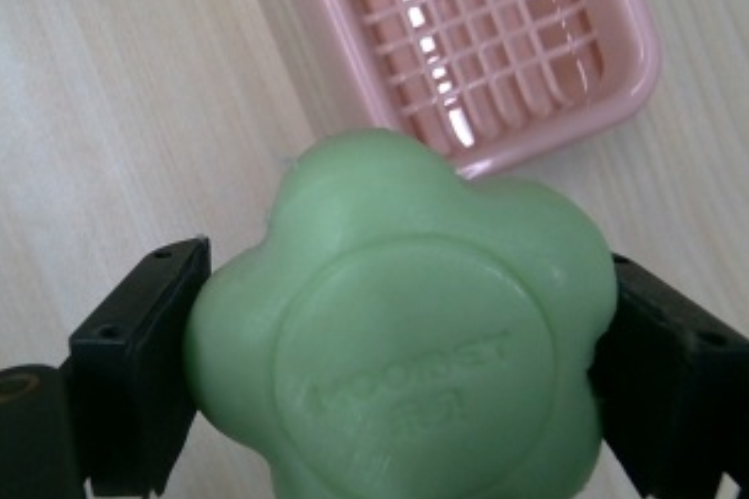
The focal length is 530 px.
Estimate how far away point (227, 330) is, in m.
0.073
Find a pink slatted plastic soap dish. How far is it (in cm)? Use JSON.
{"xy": [487, 43], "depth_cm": 16.5}
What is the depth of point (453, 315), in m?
0.068
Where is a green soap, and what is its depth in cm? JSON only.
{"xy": [396, 330], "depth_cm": 6.8}
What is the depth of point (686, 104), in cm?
17.9
